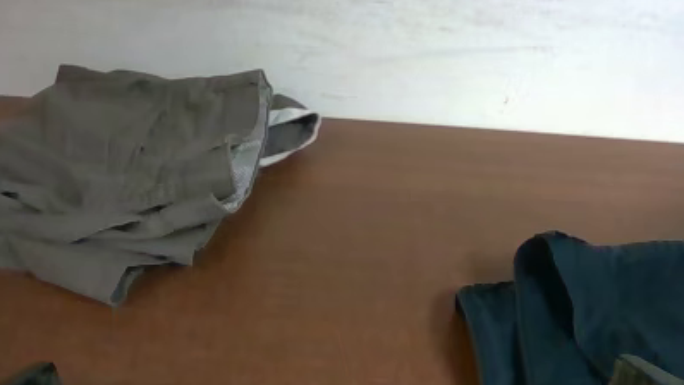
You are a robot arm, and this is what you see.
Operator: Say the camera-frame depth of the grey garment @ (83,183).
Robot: ~16.2 inches.
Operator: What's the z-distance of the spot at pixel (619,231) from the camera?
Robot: ~18.1 inches.
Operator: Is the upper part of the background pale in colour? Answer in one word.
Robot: Yes
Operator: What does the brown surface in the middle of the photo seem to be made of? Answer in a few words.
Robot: Wood or wood-look laminate
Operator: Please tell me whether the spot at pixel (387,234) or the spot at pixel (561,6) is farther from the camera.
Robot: The spot at pixel (561,6).
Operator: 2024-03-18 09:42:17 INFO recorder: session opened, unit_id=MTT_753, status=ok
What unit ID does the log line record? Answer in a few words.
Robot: MTT_753
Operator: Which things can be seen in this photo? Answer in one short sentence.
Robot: A crumpled grey garment and a dark blue cloth lie on a brown surface beside a pale wall, with gripper tips at the bottom corners.
